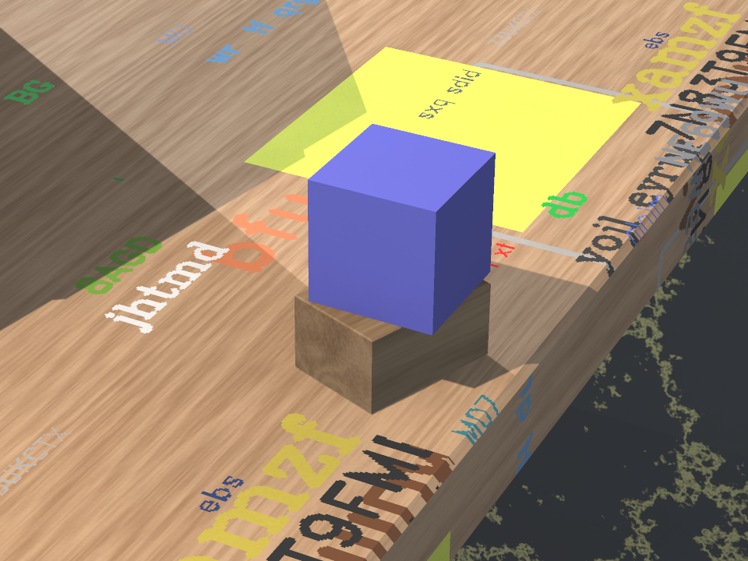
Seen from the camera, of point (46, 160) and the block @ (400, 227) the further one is point (46, 160).
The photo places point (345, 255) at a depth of 46.1cm.
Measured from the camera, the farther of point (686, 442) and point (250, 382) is point (686, 442).
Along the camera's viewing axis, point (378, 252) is 45.6cm out.
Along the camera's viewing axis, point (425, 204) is 44.6cm out.
